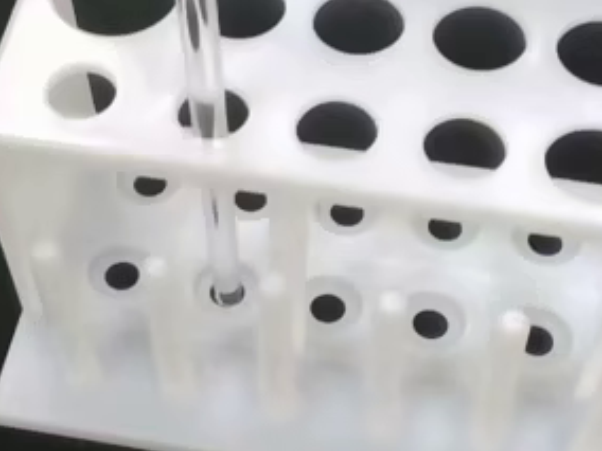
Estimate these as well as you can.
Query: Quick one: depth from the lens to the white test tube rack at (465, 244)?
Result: roughly 36.9 centimeters
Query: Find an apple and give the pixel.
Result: no apple visible
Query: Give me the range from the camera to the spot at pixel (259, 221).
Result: roughly 37.4 centimeters
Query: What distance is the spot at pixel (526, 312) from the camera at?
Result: roughly 35.9 centimeters
